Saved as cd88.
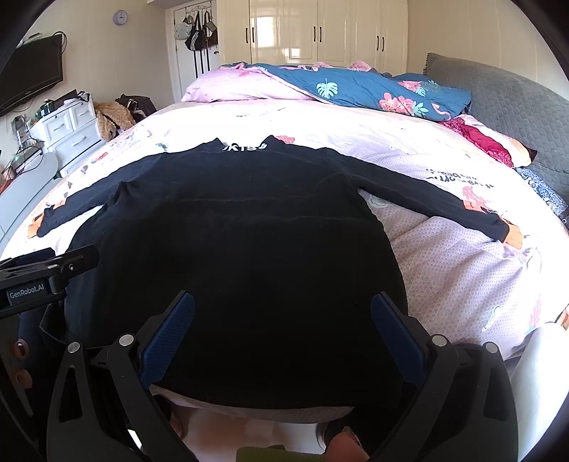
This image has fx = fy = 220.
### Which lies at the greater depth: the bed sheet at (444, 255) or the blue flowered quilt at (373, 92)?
The blue flowered quilt

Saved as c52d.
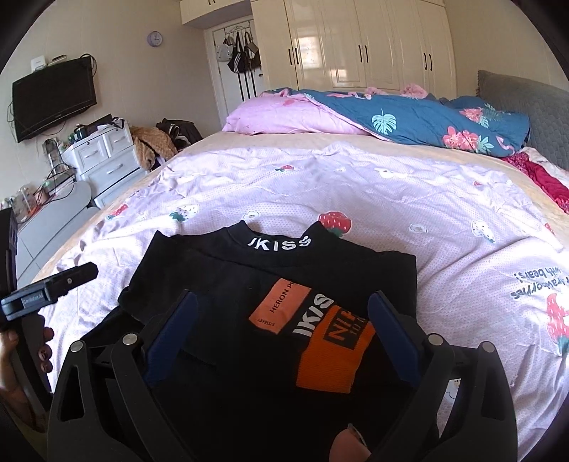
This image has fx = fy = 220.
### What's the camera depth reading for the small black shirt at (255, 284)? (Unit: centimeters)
25.4 centimetres

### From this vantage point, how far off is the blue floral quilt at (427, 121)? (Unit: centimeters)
67.6 centimetres

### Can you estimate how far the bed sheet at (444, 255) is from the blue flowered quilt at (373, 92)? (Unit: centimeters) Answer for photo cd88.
103.4 centimetres

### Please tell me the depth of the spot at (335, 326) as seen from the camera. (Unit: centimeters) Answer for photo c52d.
19.1 centimetres

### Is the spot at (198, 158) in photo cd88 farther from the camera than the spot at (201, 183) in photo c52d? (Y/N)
N

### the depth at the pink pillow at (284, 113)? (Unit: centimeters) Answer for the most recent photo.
101.9 centimetres

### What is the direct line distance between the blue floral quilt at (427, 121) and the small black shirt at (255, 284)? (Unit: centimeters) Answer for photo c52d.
93.0 centimetres

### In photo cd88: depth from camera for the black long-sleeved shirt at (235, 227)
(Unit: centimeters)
23.8 centimetres

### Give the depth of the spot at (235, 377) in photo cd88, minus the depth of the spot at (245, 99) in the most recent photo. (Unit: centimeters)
-273.8 centimetres

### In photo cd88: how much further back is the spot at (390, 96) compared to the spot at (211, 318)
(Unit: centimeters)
69.7 centimetres

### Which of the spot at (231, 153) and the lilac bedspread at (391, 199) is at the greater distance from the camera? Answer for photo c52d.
The spot at (231, 153)

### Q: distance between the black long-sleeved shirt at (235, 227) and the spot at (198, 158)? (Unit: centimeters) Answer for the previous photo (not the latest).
23.1 centimetres

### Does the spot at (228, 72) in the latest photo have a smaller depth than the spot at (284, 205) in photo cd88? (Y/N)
N

